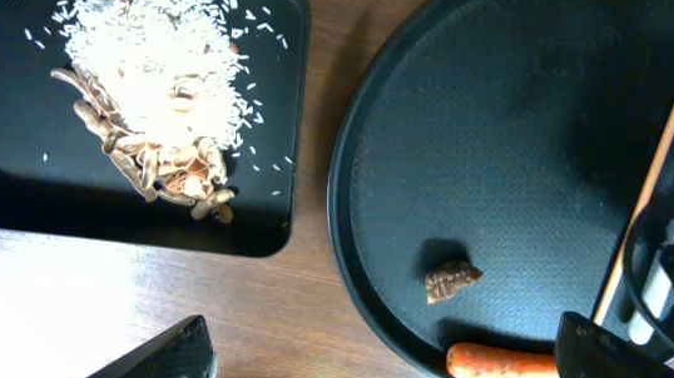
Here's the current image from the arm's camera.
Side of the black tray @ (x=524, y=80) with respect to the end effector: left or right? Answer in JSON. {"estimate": "right"}
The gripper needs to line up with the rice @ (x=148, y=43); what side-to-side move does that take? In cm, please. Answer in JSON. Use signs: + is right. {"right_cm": -16}
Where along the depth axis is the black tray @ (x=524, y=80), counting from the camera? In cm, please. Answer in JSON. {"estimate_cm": 30}
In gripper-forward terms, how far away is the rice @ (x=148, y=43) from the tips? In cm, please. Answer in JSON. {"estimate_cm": 21}
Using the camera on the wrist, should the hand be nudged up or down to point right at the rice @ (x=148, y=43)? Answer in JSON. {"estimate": "up"}
